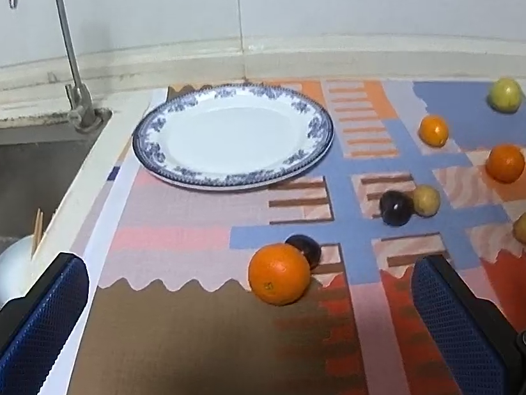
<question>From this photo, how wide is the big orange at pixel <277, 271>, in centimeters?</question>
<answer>Maybe 3.9 centimeters.</answer>
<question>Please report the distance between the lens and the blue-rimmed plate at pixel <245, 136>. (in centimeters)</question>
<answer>It's about 43.2 centimeters away.</answer>
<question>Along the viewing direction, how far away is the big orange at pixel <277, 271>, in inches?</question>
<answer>Maybe 9.2 inches.</answer>
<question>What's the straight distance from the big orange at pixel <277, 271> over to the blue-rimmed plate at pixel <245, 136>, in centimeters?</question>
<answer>About 21.8 centimeters.</answer>
